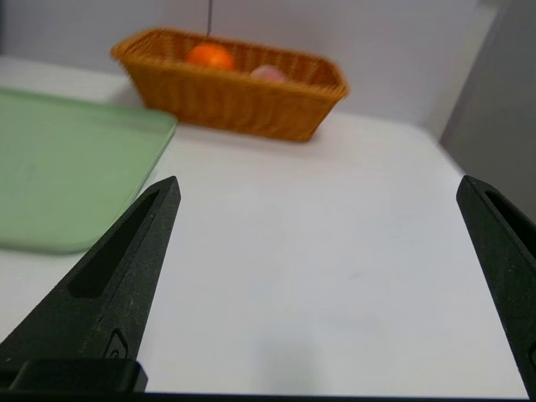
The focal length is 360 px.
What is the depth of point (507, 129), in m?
0.704
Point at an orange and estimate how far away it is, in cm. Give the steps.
Pixel: (209, 54)
Endpoints: (190, 51), (232, 59)
Apparent span = sqrt((232 - 190)^2 + (59 - 51)^2) = 43 px
True span: about 5.9 cm
Distance from the camera = focal length * true span / apparent span = 360 * 5.9 / 43 = 49.4 cm
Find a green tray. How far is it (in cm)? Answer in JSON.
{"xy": [41, 159], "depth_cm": 35.0}
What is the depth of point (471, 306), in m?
0.293
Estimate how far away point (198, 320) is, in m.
0.238
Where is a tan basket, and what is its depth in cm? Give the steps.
Pixel: (214, 98)
Endpoints: (124, 66), (335, 103)
Apparent span = sqrt((335 - 124)^2 + (103 - 66)^2) = 214 px
True span: about 25.0 cm
Distance from the camera = focal length * true span / apparent span = 360 * 25.0 / 214 = 42.1 cm
